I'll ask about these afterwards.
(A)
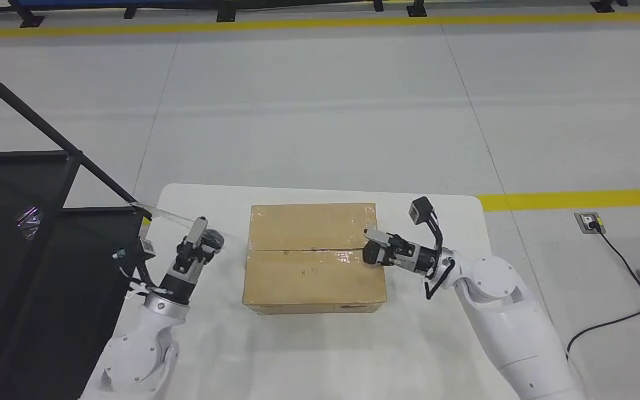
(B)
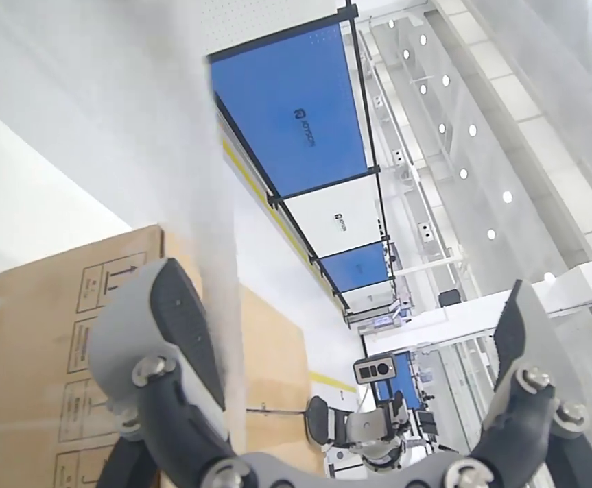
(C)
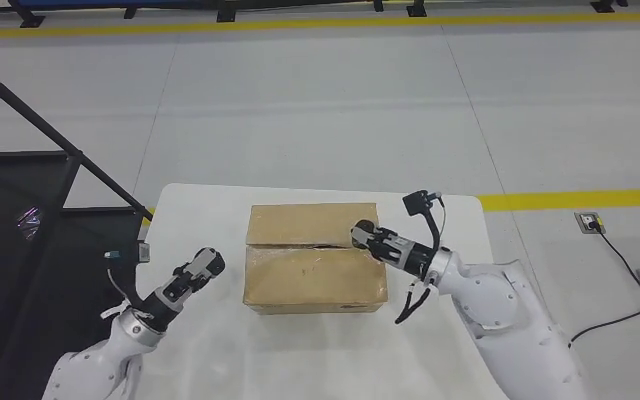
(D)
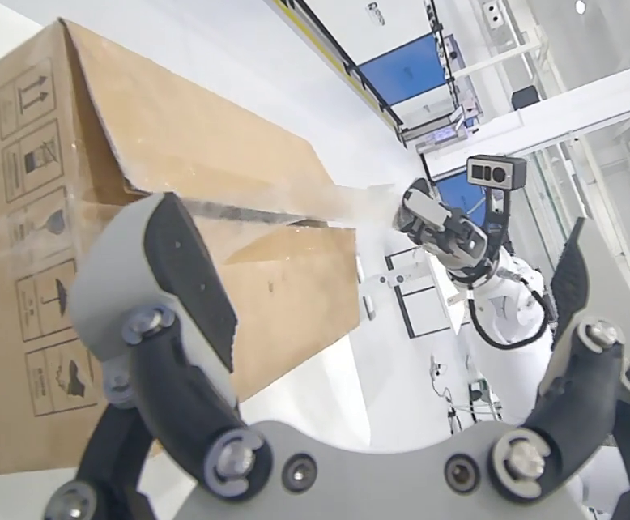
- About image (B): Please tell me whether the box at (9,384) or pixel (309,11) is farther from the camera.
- pixel (309,11)
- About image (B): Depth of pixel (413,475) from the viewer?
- 5.5 cm
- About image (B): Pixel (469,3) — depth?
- 568.7 cm
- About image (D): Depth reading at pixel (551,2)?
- 486.6 cm
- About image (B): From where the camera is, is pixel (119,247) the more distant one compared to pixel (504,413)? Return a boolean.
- true
